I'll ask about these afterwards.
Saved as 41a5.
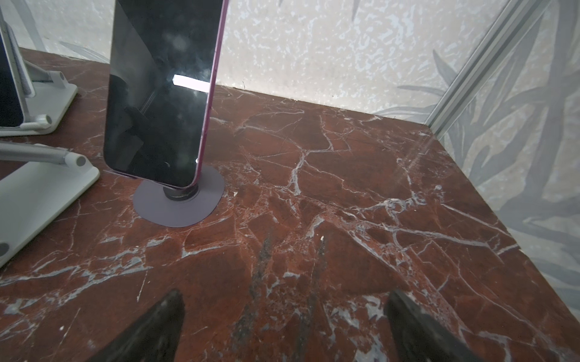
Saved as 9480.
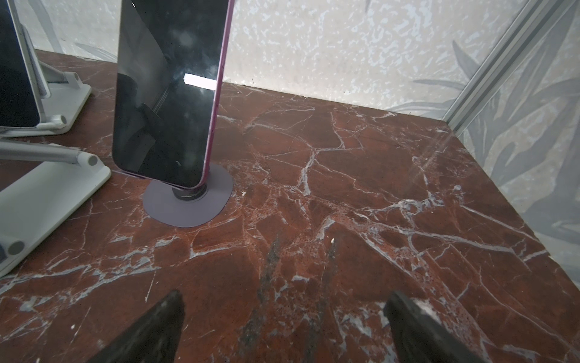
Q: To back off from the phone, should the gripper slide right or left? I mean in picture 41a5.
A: right
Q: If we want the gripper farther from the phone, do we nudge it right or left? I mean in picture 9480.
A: right
